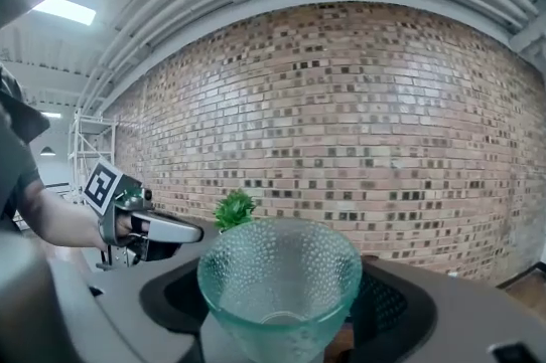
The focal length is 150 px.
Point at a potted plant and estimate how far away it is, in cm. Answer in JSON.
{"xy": [234, 210], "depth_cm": 63.9}
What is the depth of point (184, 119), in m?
1.073
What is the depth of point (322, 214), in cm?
84.0
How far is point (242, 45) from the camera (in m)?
0.891
